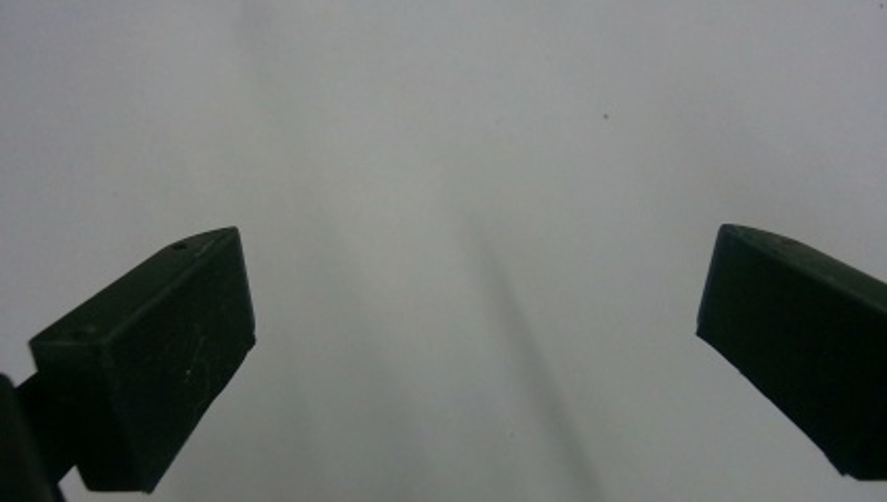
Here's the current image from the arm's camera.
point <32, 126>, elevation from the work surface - 0cm
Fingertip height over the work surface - 8cm
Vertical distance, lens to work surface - 19cm
